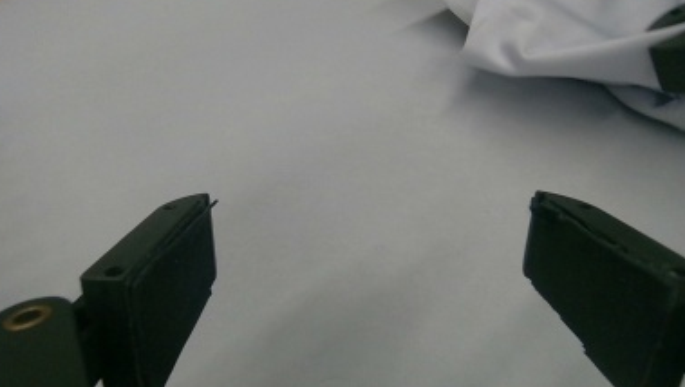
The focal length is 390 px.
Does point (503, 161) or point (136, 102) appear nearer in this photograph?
point (503, 161)

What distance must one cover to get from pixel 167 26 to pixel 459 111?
19.1 centimetres

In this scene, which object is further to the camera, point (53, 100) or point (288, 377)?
point (53, 100)

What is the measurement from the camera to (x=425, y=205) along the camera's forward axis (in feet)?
0.525

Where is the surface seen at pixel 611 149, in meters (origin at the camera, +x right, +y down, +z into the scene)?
(0.118, -0.019, 0.176)

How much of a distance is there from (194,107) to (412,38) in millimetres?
131

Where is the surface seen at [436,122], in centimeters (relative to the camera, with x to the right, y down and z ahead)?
(4.5, -3.4, 18.9)

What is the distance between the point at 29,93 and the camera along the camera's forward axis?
0.691 ft

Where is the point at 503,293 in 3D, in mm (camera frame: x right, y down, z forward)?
(55, 35, 138)

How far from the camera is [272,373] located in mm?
123

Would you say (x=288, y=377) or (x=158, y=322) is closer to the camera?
(x=158, y=322)

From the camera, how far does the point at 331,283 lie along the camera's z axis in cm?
14.1

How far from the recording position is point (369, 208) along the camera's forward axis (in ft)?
0.524

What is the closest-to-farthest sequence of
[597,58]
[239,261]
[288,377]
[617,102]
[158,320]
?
[158,320]
[288,377]
[239,261]
[597,58]
[617,102]

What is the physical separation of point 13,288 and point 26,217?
0.033m

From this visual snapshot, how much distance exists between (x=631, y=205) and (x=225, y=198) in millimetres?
164

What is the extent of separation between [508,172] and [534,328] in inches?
2.60

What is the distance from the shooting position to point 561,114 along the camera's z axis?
19.0 centimetres

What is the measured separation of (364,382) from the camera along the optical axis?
12.1cm

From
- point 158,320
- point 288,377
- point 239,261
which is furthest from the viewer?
point 239,261

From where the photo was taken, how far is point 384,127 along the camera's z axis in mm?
187

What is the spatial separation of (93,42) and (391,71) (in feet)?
0.617

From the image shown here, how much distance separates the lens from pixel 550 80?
205 millimetres
